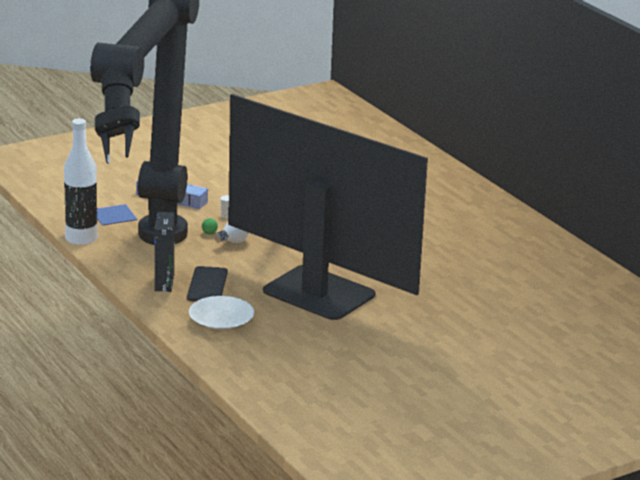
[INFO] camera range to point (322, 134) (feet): 13.7
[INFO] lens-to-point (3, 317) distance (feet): 18.9
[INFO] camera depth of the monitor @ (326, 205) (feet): 13.8
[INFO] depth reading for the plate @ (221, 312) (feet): 13.9
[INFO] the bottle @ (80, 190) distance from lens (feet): 14.6
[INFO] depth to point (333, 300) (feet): 14.1
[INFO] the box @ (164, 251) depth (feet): 14.0
